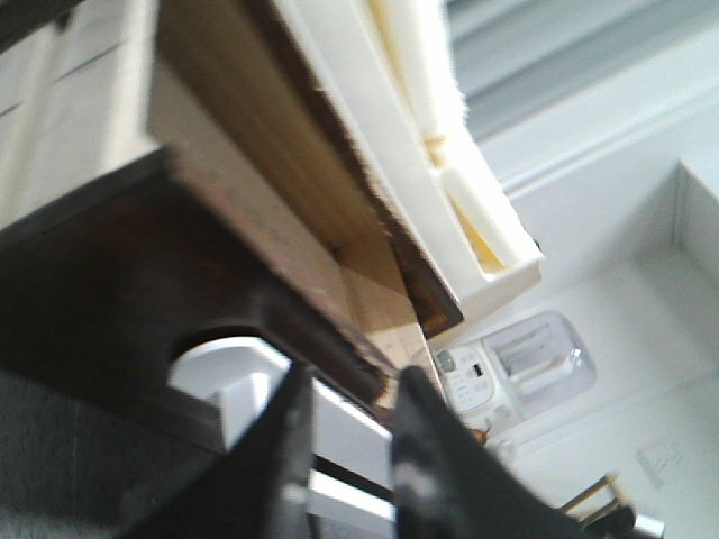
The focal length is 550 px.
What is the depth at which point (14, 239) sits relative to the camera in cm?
10.7

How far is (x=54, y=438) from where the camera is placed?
27.9 centimetres

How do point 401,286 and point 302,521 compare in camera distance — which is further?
point 401,286

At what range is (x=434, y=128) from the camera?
29.6 centimetres

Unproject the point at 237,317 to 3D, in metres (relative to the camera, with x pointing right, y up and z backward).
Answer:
(-0.032, -0.019, -0.144)

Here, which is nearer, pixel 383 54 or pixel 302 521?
pixel 302 521

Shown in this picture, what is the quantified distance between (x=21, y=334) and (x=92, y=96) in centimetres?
5.9

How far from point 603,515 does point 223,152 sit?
1.316ft

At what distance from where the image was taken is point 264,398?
0.161 m

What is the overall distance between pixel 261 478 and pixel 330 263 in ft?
1.218

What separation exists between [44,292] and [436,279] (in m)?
0.292

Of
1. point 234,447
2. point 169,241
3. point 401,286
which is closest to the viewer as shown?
point 234,447

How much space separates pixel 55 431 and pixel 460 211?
256 mm

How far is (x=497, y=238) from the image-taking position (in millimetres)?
382

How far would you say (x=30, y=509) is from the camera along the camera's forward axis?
249 millimetres

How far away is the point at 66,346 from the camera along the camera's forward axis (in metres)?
0.134

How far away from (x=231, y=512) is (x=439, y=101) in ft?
0.831

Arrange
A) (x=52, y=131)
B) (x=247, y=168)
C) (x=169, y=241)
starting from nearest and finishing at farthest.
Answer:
1. (x=169, y=241)
2. (x=52, y=131)
3. (x=247, y=168)

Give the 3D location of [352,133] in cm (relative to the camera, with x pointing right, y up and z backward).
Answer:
(-0.4, 5.3, -26.1)

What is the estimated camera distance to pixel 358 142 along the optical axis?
0.877 feet

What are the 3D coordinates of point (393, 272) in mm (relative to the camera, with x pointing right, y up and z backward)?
(26, -22, -430)

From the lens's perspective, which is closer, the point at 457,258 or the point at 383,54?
the point at 383,54

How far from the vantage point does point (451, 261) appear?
0.379 m
